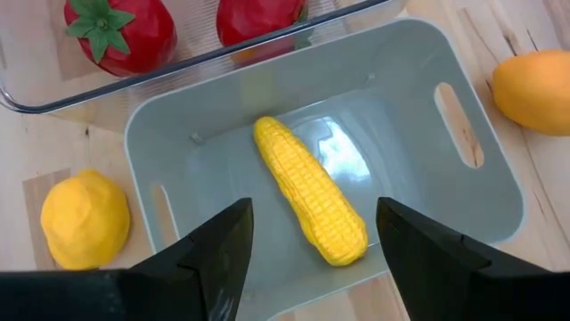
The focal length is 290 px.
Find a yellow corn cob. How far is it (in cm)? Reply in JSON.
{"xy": [333, 227], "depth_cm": 19.0}
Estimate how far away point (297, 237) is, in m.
0.222
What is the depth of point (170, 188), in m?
0.186
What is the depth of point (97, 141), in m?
0.234
